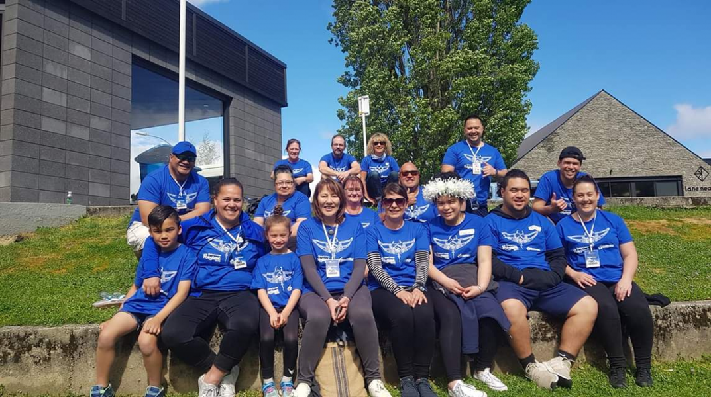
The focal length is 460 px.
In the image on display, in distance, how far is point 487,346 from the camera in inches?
148

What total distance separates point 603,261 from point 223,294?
3343 mm

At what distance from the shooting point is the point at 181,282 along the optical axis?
3771 mm

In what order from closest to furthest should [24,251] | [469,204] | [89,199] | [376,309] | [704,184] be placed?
[376,309], [469,204], [24,251], [89,199], [704,184]

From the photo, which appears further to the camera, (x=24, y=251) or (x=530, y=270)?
(x=24, y=251)

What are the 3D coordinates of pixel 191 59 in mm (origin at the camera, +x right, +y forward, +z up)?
(-5875, 16609, 4963)

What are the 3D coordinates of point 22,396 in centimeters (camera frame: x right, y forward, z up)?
(-264, 368, -157)

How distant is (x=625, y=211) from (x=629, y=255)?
23.4 ft

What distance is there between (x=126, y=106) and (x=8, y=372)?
36.6ft

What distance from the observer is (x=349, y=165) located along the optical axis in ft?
24.1

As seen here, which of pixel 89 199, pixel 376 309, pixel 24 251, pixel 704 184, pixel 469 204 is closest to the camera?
pixel 376 309

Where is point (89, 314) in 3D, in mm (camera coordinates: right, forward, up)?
(-2498, 4367, -1093)

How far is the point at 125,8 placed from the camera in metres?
13.6

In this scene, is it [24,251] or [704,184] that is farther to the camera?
[704,184]

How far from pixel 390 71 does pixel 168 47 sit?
7.94 meters

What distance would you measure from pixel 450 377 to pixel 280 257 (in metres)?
1.68

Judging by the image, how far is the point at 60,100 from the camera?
451 inches

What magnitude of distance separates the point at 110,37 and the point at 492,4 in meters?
12.9

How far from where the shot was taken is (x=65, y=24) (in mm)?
11703

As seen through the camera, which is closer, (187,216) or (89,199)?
(187,216)

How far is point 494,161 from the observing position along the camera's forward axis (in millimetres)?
5625

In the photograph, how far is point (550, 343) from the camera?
407 cm

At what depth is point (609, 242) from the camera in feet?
13.7
